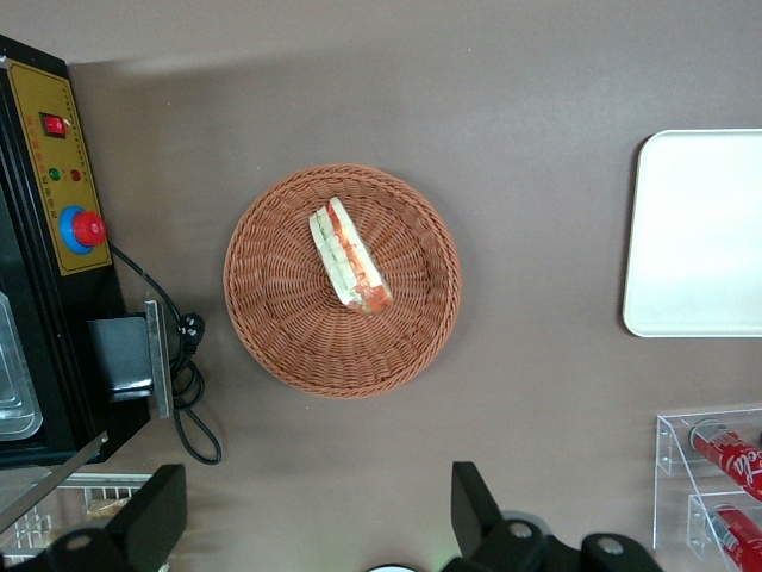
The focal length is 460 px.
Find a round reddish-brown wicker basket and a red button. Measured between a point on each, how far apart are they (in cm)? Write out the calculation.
Round reddish-brown wicker basket: at (287, 346), depth ≈ 61.4 cm
Red button: at (89, 229), depth ≈ 54.8 cm
Difference across the image ≈ 26.7 cm
Depth difference = 61.4 - 54.8 = 6.6 cm
Distance = sqrt(difference across the image^2 + depth difference^2) = sqrt(26.7^2 + 6.6^2) = 27.5 cm
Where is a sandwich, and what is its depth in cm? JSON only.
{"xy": [348, 255], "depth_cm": 52.8}
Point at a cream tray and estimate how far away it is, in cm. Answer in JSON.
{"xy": [703, 238], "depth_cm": 59.3}
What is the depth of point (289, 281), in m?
0.608
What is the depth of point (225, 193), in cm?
60.4
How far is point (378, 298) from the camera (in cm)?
52.6
